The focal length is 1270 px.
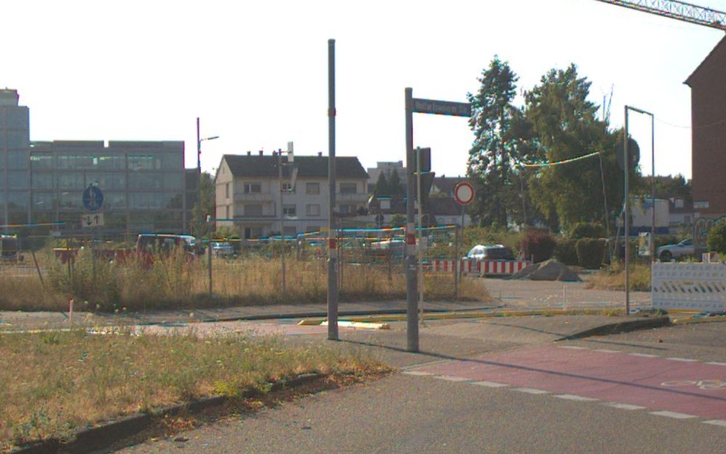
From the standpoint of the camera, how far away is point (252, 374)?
12676mm

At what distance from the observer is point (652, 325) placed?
2138 centimetres

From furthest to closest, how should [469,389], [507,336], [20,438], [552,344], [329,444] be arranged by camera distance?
[507,336]
[552,344]
[469,389]
[329,444]
[20,438]

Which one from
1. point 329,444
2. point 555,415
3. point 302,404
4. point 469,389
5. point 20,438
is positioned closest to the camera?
point 20,438

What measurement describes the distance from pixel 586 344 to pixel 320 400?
6.82 meters

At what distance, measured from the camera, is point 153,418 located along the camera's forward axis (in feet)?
34.4

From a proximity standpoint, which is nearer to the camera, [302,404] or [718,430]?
[718,430]

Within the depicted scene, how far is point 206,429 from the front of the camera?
10415 mm

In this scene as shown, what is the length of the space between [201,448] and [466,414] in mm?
2745

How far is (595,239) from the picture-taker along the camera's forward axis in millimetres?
69733

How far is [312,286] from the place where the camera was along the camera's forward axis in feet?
104

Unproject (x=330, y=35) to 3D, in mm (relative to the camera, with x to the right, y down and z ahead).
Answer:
(-506, -2877, 20141)

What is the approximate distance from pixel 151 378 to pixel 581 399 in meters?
4.16

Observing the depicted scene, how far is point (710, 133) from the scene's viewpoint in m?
64.9

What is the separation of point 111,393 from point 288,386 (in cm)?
238

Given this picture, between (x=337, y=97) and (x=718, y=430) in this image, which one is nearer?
(x=718, y=430)

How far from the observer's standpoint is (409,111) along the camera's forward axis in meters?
18.2

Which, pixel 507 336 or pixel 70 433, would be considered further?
pixel 507 336

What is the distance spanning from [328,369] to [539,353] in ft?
13.4

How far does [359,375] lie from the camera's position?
1419cm

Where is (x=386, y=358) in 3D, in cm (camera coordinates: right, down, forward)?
(29, 153, 1550)

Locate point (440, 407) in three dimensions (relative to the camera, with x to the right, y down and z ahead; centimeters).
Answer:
(72, 158, 1160)

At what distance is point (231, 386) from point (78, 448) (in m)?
2.80
